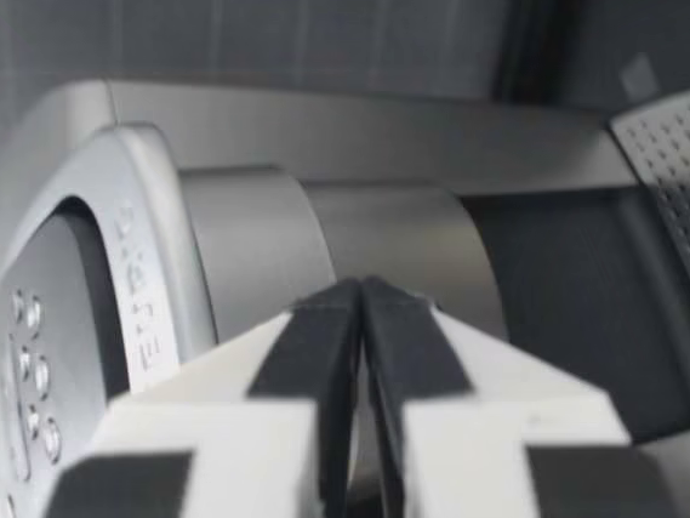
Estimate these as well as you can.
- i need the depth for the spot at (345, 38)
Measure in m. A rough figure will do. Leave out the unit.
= 0.47
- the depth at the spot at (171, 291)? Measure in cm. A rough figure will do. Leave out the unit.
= 16
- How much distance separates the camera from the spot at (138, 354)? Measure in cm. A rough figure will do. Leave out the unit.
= 16
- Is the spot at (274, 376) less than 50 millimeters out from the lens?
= no
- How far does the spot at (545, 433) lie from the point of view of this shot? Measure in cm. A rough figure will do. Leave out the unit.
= 6
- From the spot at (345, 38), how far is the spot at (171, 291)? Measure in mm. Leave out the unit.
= 344
